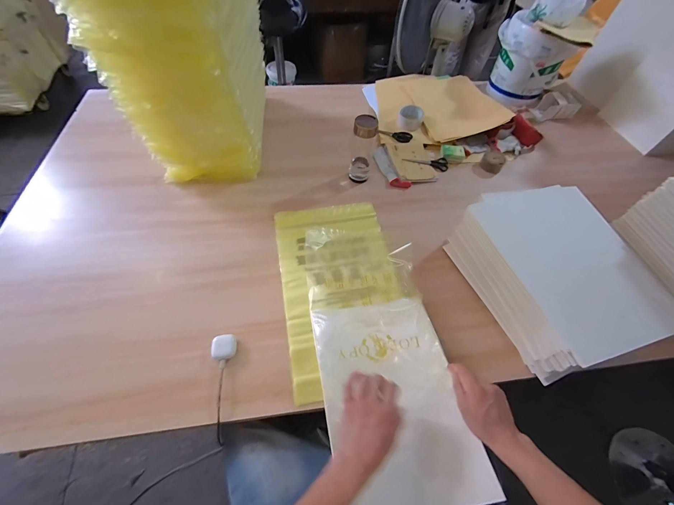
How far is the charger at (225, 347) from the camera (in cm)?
61.0
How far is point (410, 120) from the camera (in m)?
1.016
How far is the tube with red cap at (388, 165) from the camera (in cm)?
93.9
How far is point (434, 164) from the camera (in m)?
0.956
